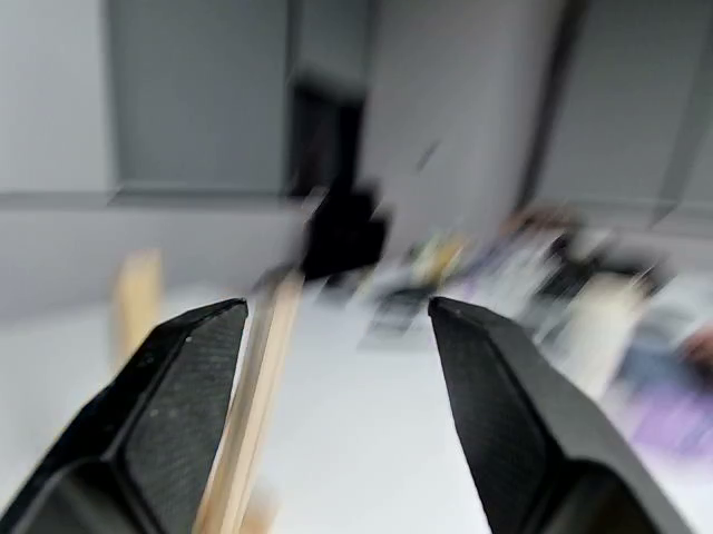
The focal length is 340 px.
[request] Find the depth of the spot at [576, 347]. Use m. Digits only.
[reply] 0.530
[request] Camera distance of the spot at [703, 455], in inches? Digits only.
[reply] 16.5
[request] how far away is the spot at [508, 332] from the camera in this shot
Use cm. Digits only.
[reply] 7.0
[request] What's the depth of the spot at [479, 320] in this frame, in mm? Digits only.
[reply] 74
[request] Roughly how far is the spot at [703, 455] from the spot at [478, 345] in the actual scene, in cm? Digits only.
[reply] 58.6
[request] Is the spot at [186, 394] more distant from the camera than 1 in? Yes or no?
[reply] yes
